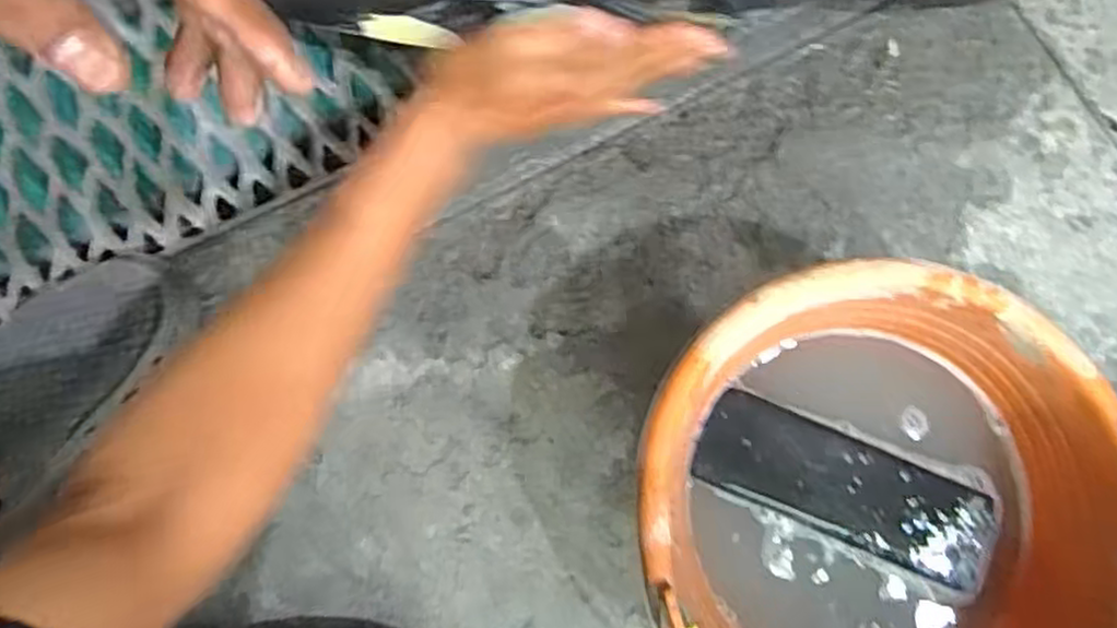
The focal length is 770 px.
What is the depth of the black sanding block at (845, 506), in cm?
48.6
